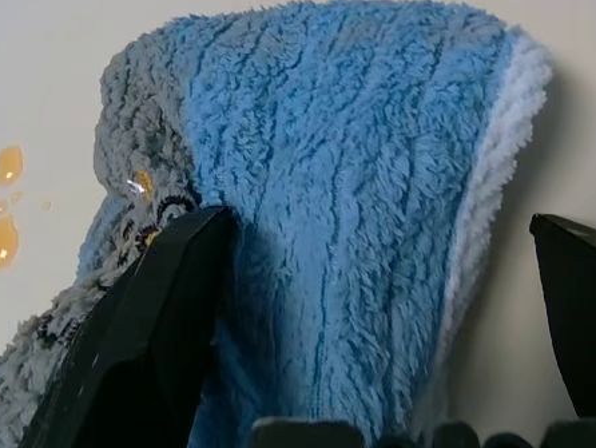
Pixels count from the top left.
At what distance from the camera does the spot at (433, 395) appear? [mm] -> Close to 111 mm.
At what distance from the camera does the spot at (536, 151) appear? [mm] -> Close to 136 mm.
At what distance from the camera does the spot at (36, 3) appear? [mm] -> Close to 214 mm.
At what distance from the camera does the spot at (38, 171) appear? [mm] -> Close to 195 mm.
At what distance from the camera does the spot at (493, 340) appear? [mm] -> Close to 132 mm.
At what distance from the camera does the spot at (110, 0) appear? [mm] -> Close to 199 mm.
